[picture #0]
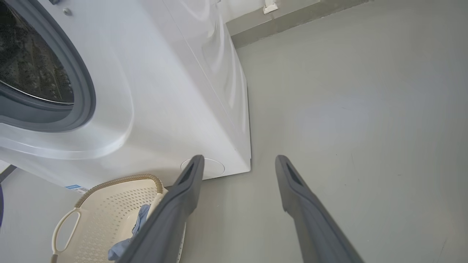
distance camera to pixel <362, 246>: 30.6 centimeters
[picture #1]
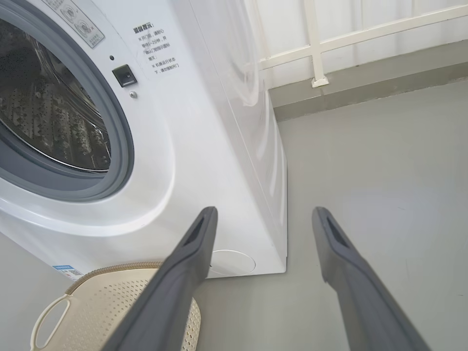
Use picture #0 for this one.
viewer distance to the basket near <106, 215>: 49.2 centimeters
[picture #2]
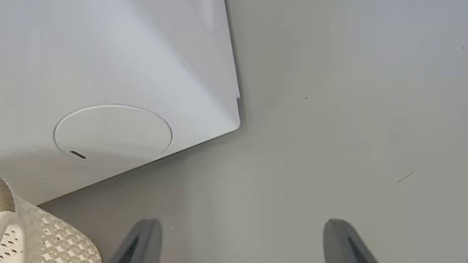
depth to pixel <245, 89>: 44.7 centimeters
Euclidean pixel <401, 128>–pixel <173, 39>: 20.5 centimeters
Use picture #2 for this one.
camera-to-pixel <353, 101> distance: 38.5 centimeters
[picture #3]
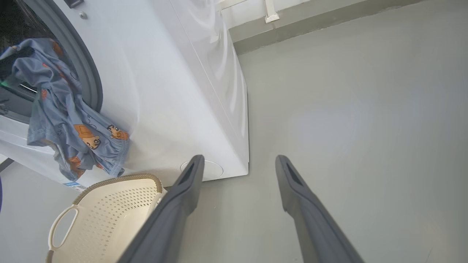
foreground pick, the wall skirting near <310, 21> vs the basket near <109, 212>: the basket
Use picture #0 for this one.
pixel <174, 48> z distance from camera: 22.0 centimeters
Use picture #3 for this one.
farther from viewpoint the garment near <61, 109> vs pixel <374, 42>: pixel <374, 42>
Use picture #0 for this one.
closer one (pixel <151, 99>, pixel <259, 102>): pixel <151, 99>
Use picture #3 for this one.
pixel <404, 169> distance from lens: 36.6 centimeters
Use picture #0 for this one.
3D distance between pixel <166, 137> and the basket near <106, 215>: 35.1 centimeters
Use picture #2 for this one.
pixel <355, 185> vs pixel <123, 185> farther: pixel <123, 185>
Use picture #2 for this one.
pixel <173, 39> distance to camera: 30.6 centimeters
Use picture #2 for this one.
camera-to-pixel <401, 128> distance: 35.3 centimeters
